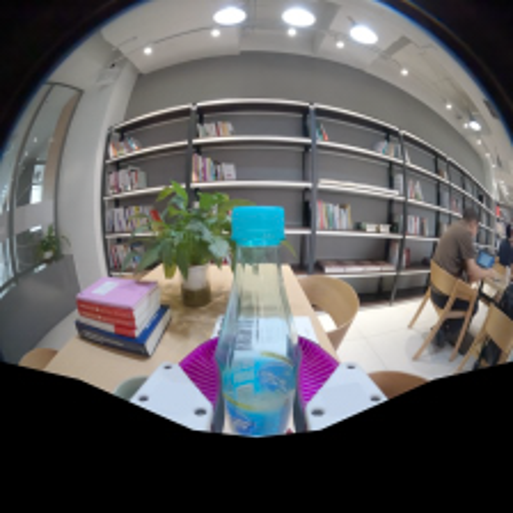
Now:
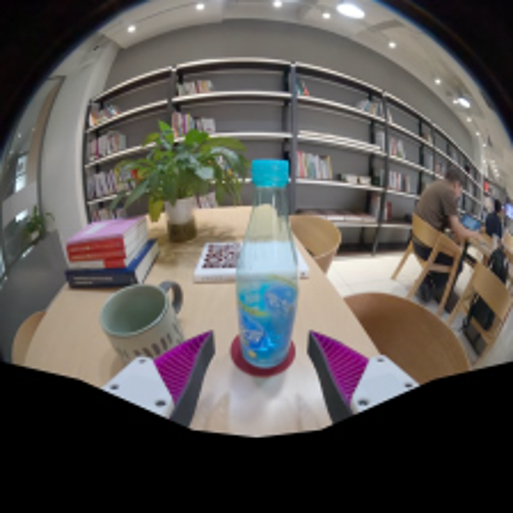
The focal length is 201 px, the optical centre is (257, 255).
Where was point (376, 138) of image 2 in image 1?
[395, 181]
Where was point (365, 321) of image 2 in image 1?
hidden
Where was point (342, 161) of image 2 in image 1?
[361, 209]
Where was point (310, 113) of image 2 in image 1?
[329, 159]
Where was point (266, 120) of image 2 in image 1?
[287, 167]
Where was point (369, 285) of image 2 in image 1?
[386, 336]
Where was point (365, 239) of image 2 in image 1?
[383, 287]
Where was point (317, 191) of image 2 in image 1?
[336, 241]
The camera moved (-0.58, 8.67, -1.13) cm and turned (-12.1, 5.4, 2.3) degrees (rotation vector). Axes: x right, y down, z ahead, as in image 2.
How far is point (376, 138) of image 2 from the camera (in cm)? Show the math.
In image 1: (395, 181)
Lens distortion: too large to triangulate
Depth ≈ 169.0 cm
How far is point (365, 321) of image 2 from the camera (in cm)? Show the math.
In image 1: hidden, so can't triangulate
Depth ≈ 41.9 cm
